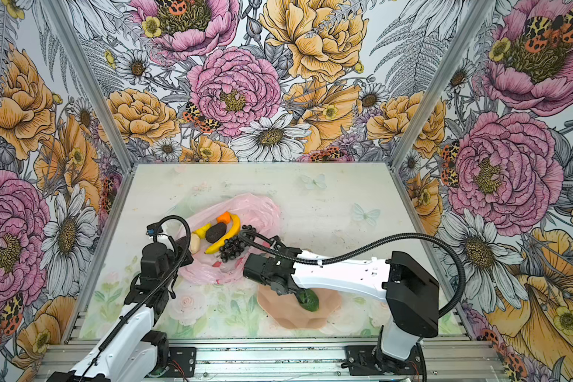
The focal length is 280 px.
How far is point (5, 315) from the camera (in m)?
0.646
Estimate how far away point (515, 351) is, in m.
0.715
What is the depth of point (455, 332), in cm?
81.1
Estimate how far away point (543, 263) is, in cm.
64.7
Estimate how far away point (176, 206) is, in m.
1.099
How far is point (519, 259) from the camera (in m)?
0.706
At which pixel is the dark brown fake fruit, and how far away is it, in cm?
(214, 232), 95.6 cm
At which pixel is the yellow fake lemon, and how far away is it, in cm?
(201, 232), 95.7 cm
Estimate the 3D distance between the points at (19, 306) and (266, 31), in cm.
100.3
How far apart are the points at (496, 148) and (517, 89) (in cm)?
15.2
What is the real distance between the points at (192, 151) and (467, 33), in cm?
103.1
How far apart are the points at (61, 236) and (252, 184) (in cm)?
68.3
